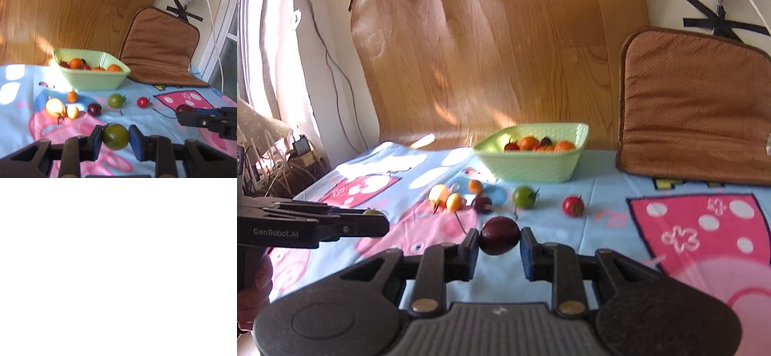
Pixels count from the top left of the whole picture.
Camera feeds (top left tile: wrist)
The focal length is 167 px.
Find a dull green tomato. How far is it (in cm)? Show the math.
Position in the image: (115, 136)
Endpoints: (114, 150), (116, 123)
Size in pixels = sqrt((116 - 114)^2 + (150 - 123)^2) = 27 px
Real size: about 2.5 cm
Distance = focal length * real size / size in pixels = 167 * 2.5 / 27 = 15.5 cm
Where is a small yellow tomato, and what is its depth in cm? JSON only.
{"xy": [72, 111], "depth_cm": 26.7}
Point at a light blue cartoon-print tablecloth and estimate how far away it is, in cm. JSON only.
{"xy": [9, 106], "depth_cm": 24.9}
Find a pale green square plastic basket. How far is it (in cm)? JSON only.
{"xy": [91, 80], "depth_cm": 35.1}
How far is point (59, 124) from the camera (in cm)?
25.2
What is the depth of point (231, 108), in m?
0.213
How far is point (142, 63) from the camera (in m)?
0.607
